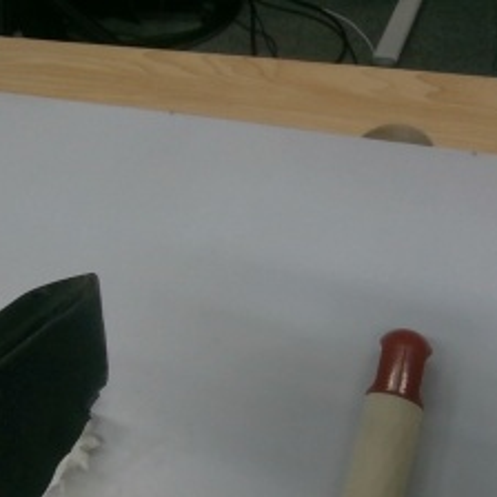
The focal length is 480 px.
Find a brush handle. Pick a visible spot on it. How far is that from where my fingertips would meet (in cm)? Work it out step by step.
Where the fingertips would meet: at (328, 294), depth ≈ 11.2 cm
Brush handle: at (384, 455), depth ≈ 17.8 cm
Ahead = object depth - fingertip depth = 17.8 - 11.2 = 6.6 cm
Right of the fingertips ≈ 2.6 cm
Down from the fingertips ≈ 6.4 cm
Straight-line distance = sqrt(ahead^2 + right^2 + down^2) = sqrt(6.6^2 + 2.6^2 + 6.4^2) = 9.6 cm
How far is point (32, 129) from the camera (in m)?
0.345
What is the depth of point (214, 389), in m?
0.218
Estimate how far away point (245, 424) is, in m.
0.207
